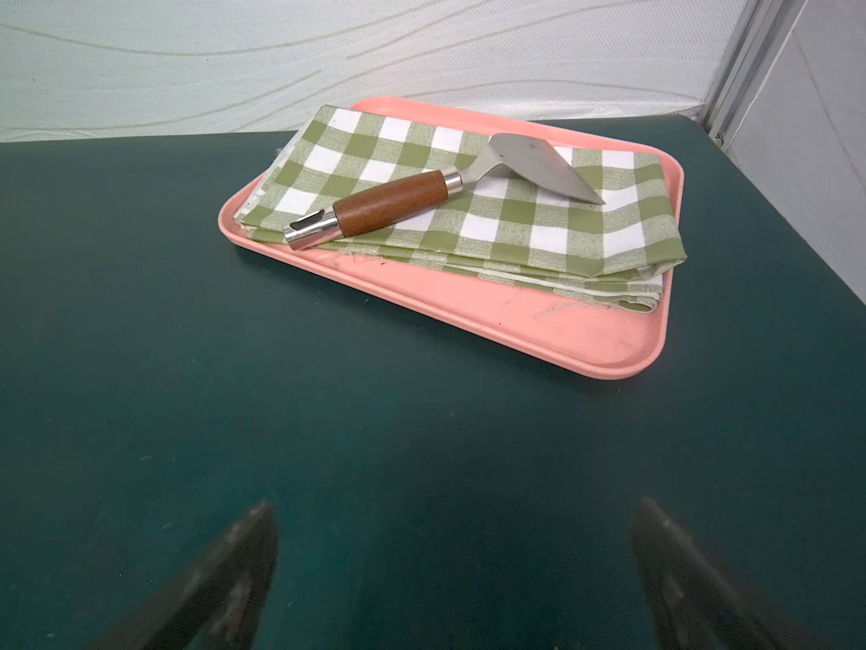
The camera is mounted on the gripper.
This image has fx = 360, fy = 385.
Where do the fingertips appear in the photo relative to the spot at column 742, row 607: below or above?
Above.
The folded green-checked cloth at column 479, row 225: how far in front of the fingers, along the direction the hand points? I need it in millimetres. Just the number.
208
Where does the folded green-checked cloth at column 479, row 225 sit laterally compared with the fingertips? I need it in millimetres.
right 18
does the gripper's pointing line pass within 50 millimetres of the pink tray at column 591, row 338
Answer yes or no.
No.
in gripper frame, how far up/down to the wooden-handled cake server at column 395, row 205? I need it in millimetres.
up 39
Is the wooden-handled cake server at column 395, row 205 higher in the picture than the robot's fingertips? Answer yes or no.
Yes.
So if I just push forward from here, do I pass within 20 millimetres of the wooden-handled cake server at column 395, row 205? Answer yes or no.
No.
